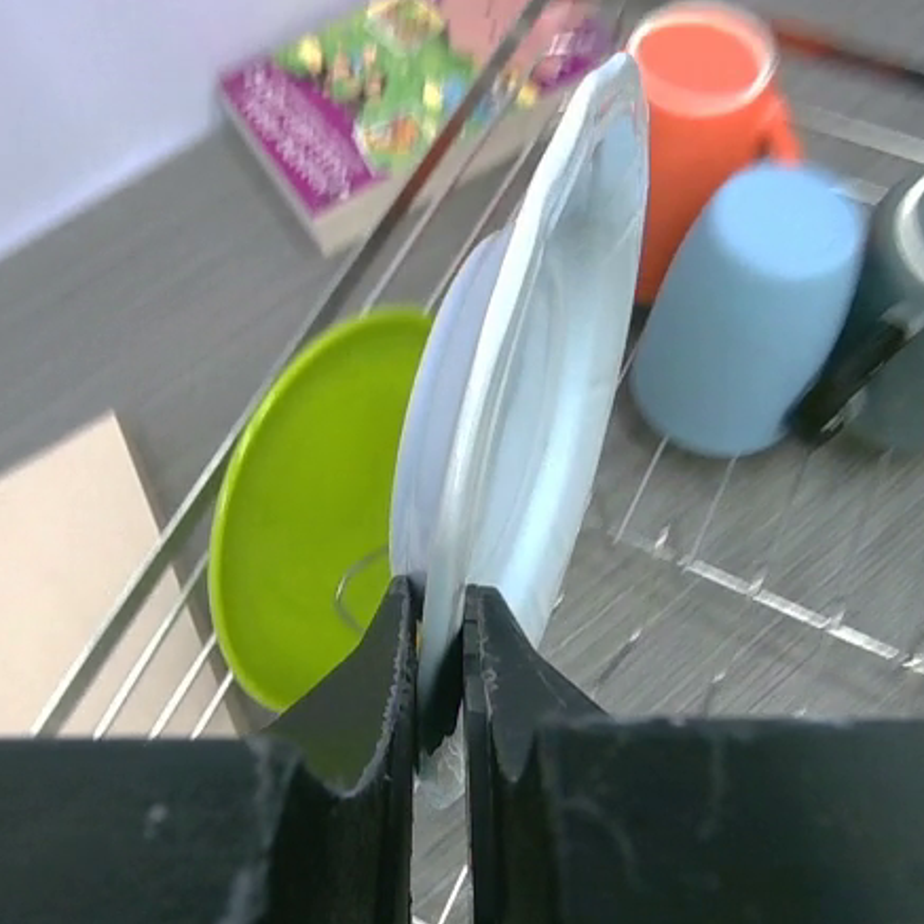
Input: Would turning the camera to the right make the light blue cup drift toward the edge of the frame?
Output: No.
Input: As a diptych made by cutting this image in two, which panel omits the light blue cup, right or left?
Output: Left.
